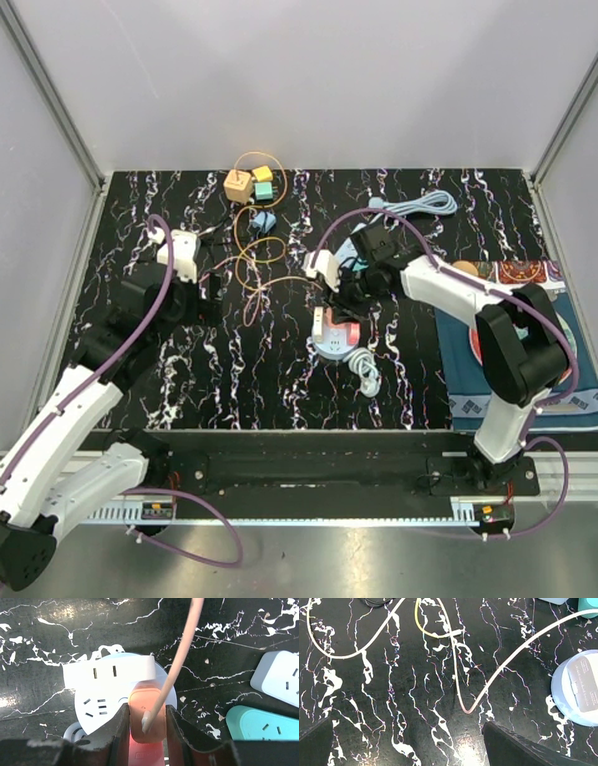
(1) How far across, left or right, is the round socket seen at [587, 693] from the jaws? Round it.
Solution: right: 20 centimetres
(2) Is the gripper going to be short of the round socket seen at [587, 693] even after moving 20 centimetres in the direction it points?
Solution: no
